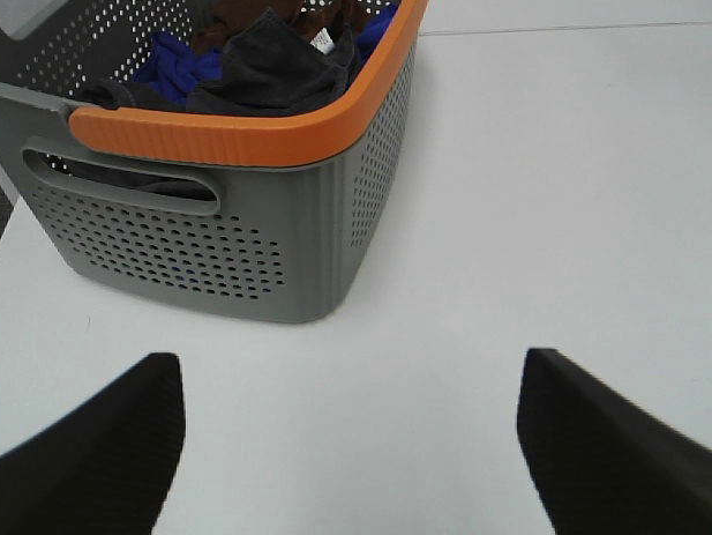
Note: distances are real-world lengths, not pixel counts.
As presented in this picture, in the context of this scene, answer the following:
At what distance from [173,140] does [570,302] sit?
1.031 ft

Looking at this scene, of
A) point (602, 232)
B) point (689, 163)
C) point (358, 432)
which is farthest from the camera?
point (689, 163)

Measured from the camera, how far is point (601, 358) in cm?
41.0

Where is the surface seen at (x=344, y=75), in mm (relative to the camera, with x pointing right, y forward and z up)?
(-10, 488, 166)

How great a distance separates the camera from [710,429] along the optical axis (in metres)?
0.38

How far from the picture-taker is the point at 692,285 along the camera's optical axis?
0.45m

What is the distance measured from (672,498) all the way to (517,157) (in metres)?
0.51

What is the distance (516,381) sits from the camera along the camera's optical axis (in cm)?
39.8

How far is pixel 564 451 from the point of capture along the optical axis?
0.10 metres

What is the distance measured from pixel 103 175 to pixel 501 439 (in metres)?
0.30

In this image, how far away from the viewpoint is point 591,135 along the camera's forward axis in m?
0.57

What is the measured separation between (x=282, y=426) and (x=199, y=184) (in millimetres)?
166

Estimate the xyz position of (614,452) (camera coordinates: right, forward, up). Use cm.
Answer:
(3.8, 8.6, -2.7)

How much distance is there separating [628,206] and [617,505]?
47.3 centimetres

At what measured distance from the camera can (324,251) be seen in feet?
1.19

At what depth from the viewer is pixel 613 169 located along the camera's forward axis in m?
0.54

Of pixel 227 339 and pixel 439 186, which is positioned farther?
pixel 439 186

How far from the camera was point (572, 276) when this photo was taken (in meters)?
0.46

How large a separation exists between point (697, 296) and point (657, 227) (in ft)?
0.24

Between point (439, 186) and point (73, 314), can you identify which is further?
point (439, 186)

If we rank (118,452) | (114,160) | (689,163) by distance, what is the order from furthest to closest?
1. (689,163)
2. (114,160)
3. (118,452)

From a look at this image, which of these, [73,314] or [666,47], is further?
[666,47]

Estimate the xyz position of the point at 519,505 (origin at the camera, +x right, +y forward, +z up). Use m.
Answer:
(0.097, 0.348, -0.140)
